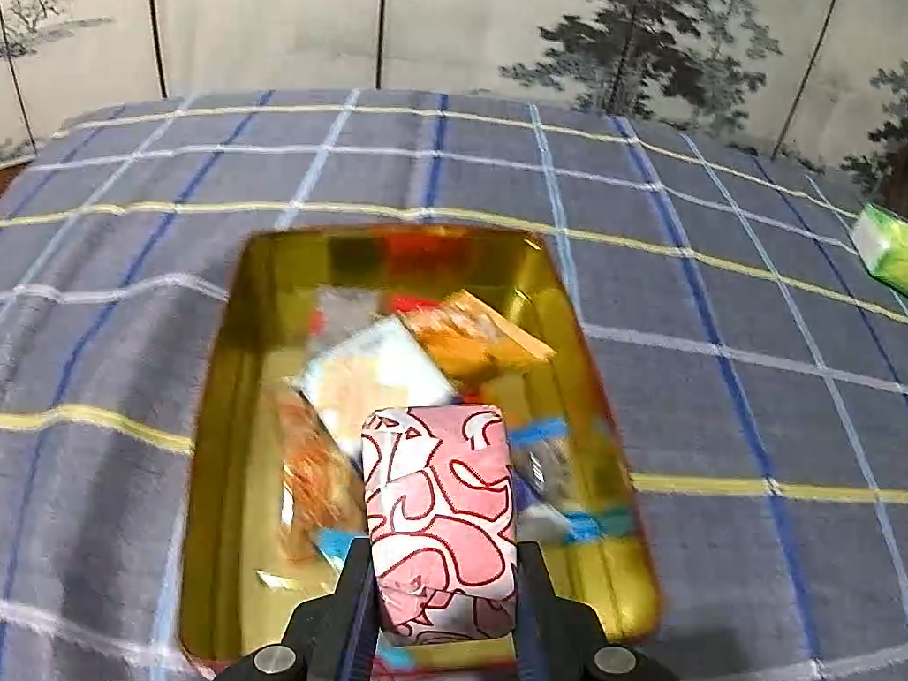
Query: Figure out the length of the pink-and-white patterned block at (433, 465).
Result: 50 millimetres
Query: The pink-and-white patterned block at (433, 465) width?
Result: 29 millimetres
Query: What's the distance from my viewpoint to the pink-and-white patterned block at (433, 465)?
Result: 112 millimetres
